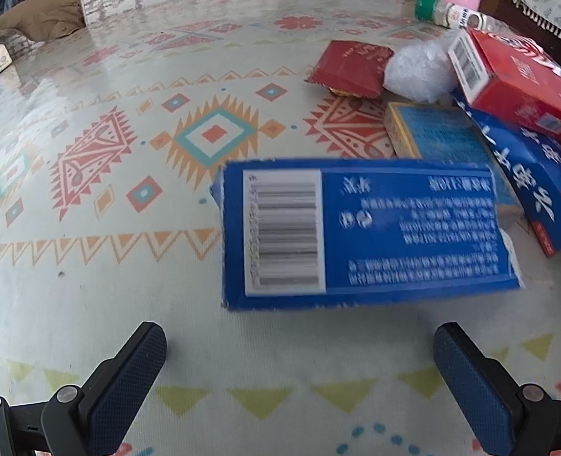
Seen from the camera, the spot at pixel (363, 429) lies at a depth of 0.09 metres.
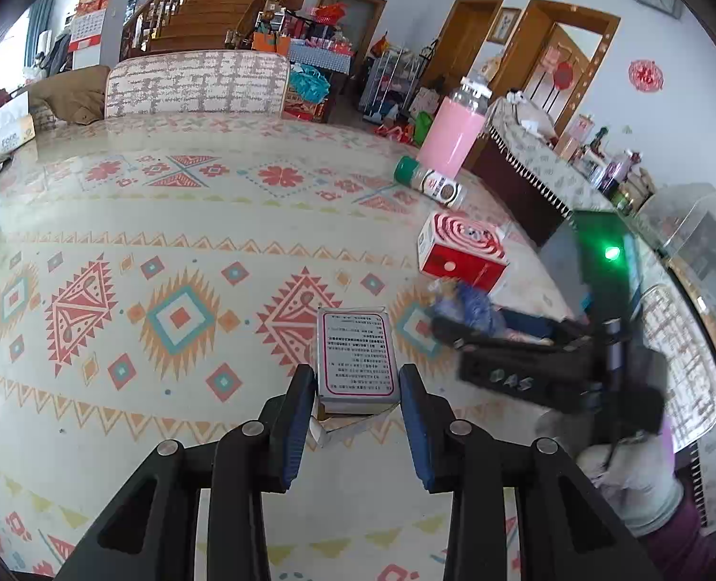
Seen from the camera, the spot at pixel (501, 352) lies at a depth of 0.14 metres.
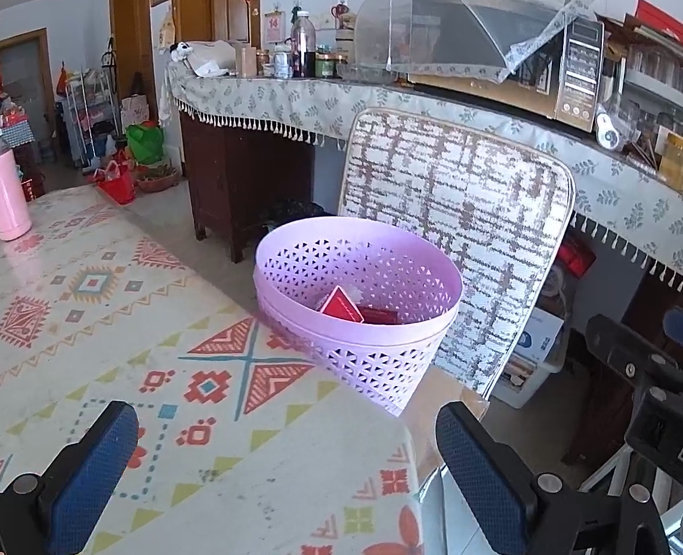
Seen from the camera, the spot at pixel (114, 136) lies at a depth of 3.18 metres.
